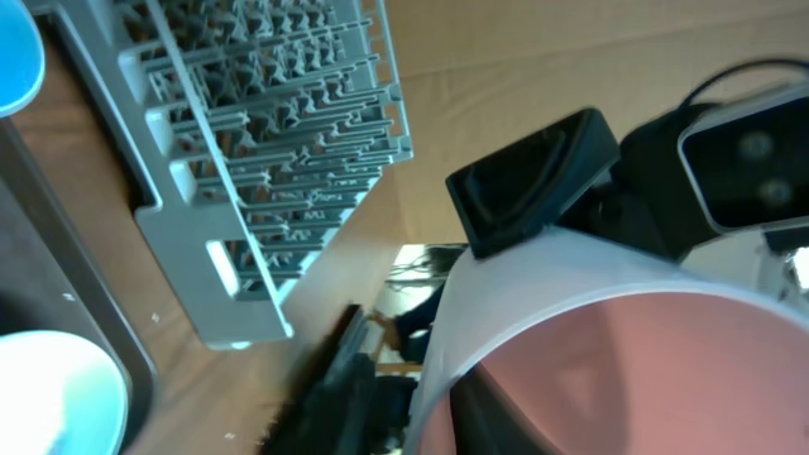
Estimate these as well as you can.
the small light blue plastic cup at pixel [27, 77] distance from fingertips (cm): 24.4
